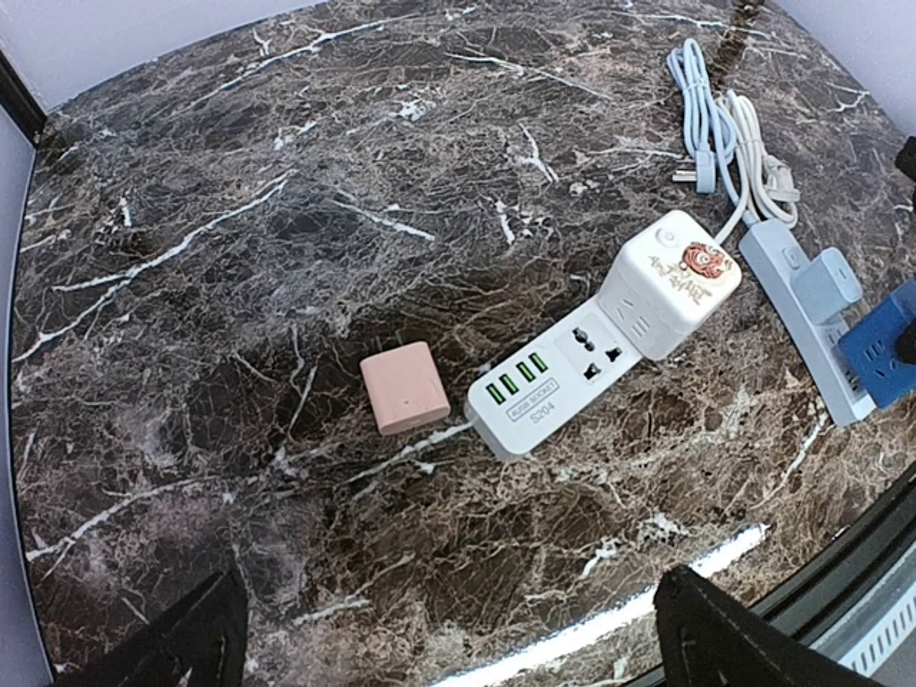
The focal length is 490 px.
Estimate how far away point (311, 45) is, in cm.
43.5
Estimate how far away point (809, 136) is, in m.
0.42
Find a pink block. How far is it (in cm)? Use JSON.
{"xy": [408, 400], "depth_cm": 27.1}
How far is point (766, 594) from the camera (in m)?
0.25
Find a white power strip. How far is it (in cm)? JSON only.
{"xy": [541, 385], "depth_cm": 27.2}
